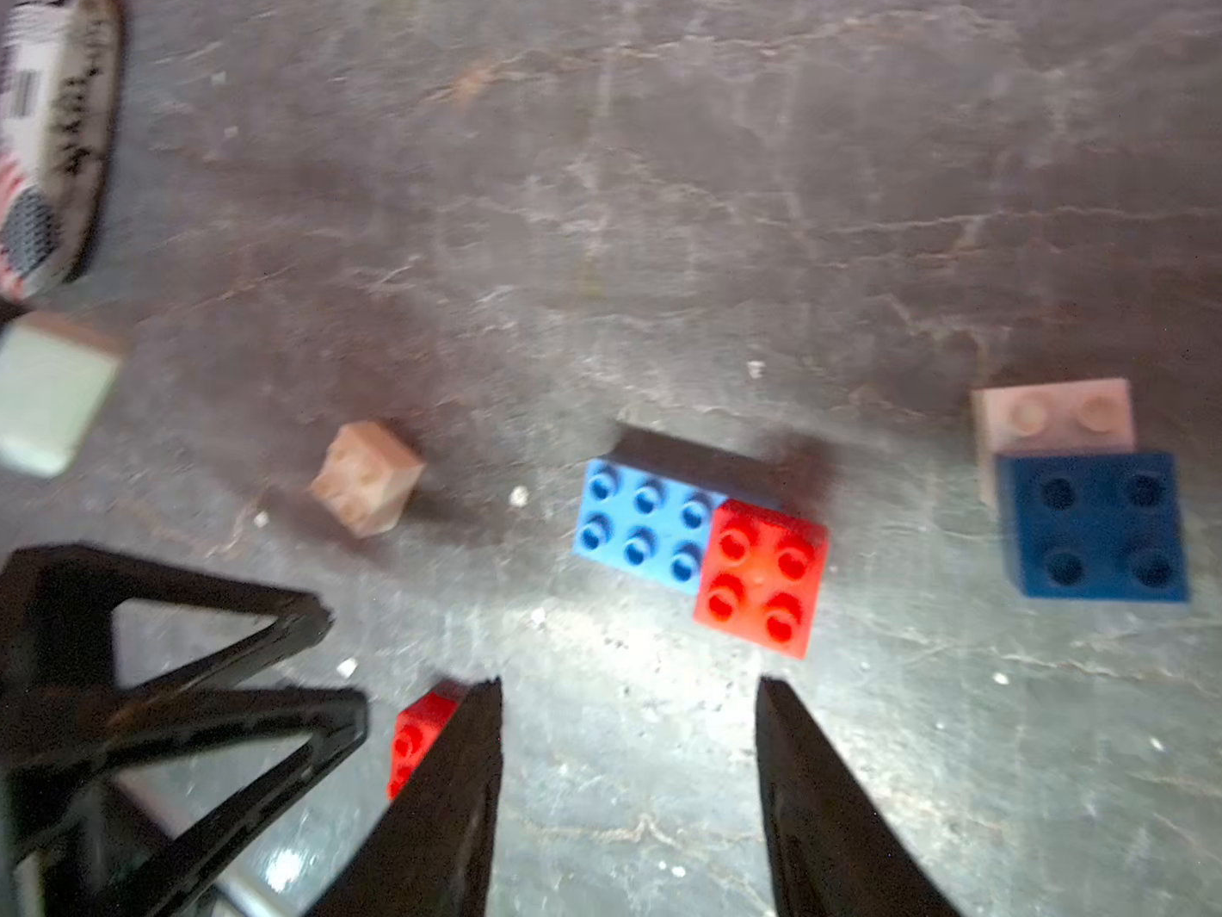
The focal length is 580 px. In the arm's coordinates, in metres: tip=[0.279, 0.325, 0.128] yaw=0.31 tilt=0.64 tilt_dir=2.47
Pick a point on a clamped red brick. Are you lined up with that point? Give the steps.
Clamped red brick: pixel (763, 560)
Going straight down, the gripper lands at: (724, 599)
Offset right in the picture ≈ 0.010 m
Offset up in the picture ≈ 0.011 m
Picture right, in the arm's axes = (cos(yaw), sin(yaw)) = (cos(0.31), sin(0.31)) = (0.952, 0.305)
Picture up, in the arm's axes = (-sin(yaw), cos(yaw)) = (-0.305, 0.952)
Move = offset right × picture right + offset up × picture up = 0.010 × (0.952, 0.305) + 0.011 × (-0.305, 0.952) = (0.006, 0.014) m
Goal = tip + move = (0.279, 0.325) + (0.006, 0.014) = (0.285, 0.339) m
Distance to move = √(0.006² + 0.014²) = 0.015 m
Lined up (within 0.02 m)? 0.015 < 0.02, so yes
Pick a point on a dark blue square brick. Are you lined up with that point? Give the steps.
Dark blue square brick: pixel (1090, 510)
Going straight down, the gripper lands at: (724, 599)
Offset right in the picture ≈ 0.085 m
Offset up in the picture ≈ 0.027 m
Picture right, in the arm's axes = (cos(yaw), sin(yaw)) = (cos(0.31), sin(0.31)) = (0.952, 0.305)
Picture up, in the arm's axes = (-sin(yaw), cos(yaw)) = (-0.305, 0.952)
Move = offset right × picture right + offset up × picture up = 0.085 × (0.952, 0.305) + 0.027 × (-0.305, 0.952) = (0.073, 0.052) m
Goal = tip + move = (0.279, 0.325) + (0.073, 0.052) = (0.352, 0.377) m
Distance to move = √(0.073² + 0.052²) = 0.090 m
Lined up (within 0.02 m)? 0.090 ≥ 0.02, so no
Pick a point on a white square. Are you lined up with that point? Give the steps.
White square: pixel (1051, 416)
Going straight down, the gripper lands at: (724, 599)
Offset right in the picture ≈ 0.083 m
Offset up in the picture ≈ 0.048 m
Picture right, in the arm's axes = (cos(yaw), sin(yaw)) = (cos(0.31), sin(0.31)) = (0.952, 0.305)
Picture up, in the arm's axes = (-sin(yaw), cos(yaw)) = (-0.305, 0.952)
Move = offset right × picture right + offset up × picture up = 0.083 × (0.952, 0.305) + 0.048 × (-0.305, 0.952) = (0.064, 0.071) m
Goal = tip + move = (0.279, 0.325) + (0.064, 0.071) = (0.343, 0.396) m
Distance to move = √(0.064² + 0.071²) = 0.096 m
Lined up (within 0.02 m)? 0.096 ≥ 0.02, so no
